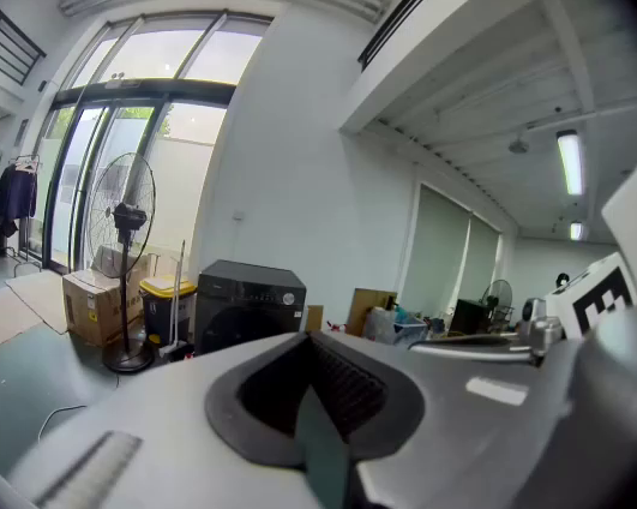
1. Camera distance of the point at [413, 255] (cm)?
238.0 cm
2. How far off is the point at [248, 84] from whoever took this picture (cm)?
133.0 cm
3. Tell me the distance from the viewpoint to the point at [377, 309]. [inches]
76.8 in
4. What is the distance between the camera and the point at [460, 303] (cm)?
211.8 cm
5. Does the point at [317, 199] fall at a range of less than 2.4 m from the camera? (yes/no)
yes
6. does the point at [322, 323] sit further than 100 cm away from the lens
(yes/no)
yes
